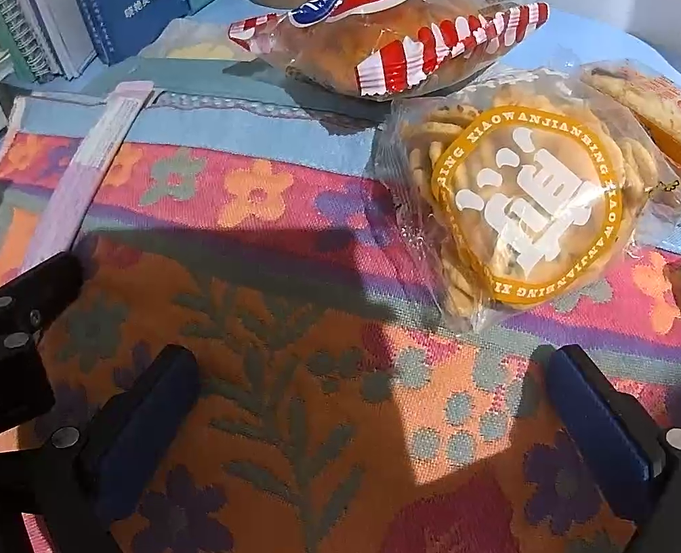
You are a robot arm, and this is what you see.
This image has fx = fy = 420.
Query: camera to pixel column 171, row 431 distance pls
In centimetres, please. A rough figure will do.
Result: 9 centimetres
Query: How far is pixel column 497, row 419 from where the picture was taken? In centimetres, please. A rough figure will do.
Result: 10 centimetres
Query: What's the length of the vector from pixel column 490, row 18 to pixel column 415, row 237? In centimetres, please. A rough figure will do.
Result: 8 centimetres
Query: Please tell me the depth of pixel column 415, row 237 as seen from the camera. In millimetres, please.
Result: 118 millimetres
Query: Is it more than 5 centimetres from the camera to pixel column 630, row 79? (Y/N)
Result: Y
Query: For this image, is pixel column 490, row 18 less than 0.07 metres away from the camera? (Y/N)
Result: N
